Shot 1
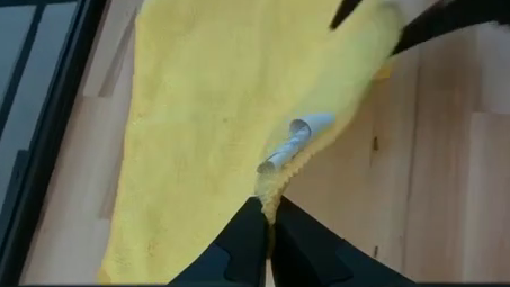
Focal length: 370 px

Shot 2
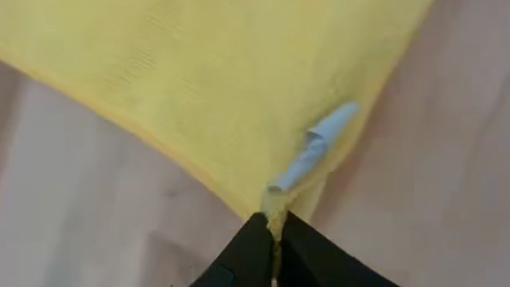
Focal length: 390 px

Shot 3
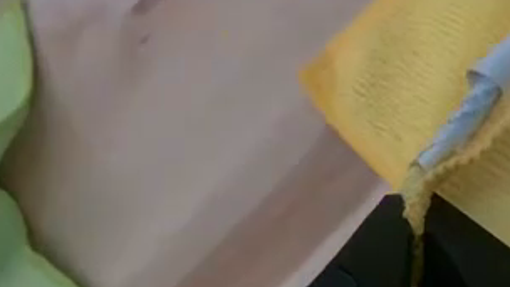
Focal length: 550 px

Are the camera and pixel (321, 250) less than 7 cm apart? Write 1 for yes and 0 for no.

0

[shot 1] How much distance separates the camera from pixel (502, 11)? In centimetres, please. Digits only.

18.4

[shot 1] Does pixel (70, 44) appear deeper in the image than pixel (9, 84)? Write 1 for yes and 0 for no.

0

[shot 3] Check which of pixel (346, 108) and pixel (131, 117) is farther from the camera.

pixel (131, 117)

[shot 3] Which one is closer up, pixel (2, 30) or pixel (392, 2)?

pixel (392, 2)

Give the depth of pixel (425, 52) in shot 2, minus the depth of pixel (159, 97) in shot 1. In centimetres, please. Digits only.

-14.3

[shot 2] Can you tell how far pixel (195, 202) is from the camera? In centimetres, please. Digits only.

19.5

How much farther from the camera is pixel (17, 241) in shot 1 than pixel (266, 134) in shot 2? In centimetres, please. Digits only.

14.7

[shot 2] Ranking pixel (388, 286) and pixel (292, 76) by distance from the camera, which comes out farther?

pixel (292, 76)

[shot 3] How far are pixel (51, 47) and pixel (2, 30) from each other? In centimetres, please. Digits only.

3.1

